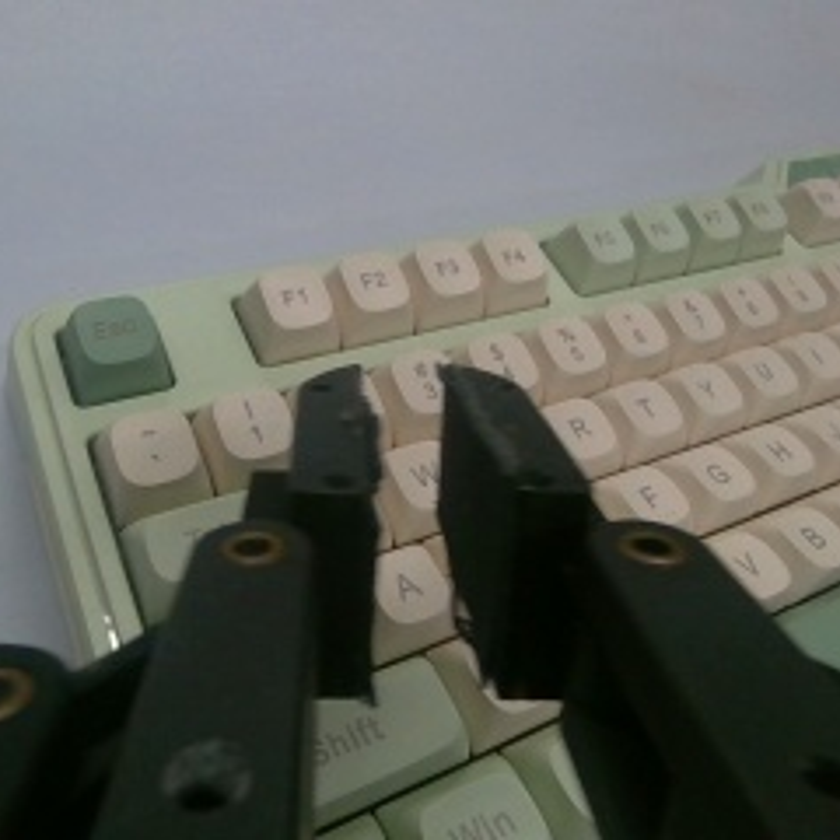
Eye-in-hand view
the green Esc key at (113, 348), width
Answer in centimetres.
Somewhere near 2.1 cm.
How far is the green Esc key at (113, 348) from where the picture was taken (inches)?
Close to 5.6 in.
